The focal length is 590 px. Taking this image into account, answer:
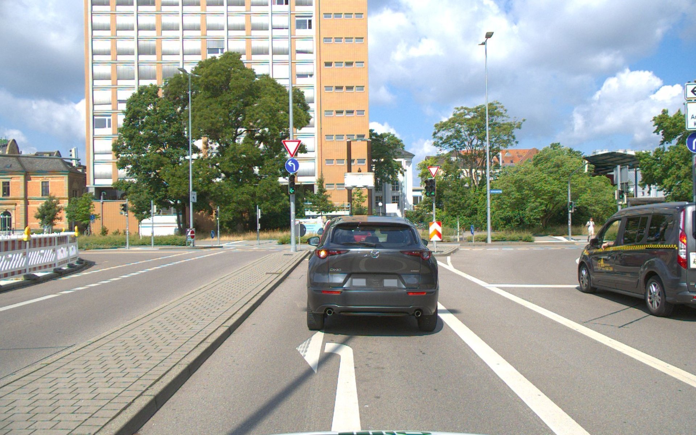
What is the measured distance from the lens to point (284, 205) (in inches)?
2575

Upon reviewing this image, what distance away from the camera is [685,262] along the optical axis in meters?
9.03

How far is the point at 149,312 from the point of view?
9460 mm

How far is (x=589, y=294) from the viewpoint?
477 inches

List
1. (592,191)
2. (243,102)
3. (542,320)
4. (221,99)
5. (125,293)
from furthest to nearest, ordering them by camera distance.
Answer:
(243,102)
(221,99)
(592,191)
(125,293)
(542,320)

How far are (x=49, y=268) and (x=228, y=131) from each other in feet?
151

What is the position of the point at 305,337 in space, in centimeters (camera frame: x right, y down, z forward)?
(-61, 147, 732)

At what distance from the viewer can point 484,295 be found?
38.6 feet

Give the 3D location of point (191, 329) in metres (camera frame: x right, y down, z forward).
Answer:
(-2.03, 1.38, 7.35)

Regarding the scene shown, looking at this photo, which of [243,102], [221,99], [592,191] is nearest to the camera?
[592,191]

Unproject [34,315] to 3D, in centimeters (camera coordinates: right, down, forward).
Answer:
(-535, 162, 981)

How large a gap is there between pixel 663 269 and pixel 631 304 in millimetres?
1543

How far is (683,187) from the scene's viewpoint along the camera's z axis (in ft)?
178

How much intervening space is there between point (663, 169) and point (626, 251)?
5464 centimetres

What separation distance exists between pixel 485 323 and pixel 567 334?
4.12 feet

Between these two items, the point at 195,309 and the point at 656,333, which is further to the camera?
the point at 195,309

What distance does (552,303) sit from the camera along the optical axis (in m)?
10.8

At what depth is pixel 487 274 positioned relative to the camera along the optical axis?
1632cm

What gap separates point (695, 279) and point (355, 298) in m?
5.49

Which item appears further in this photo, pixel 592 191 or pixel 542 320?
pixel 592 191

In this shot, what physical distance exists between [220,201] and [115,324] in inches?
2157

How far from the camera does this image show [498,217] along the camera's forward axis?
220 ft

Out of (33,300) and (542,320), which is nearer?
(542,320)
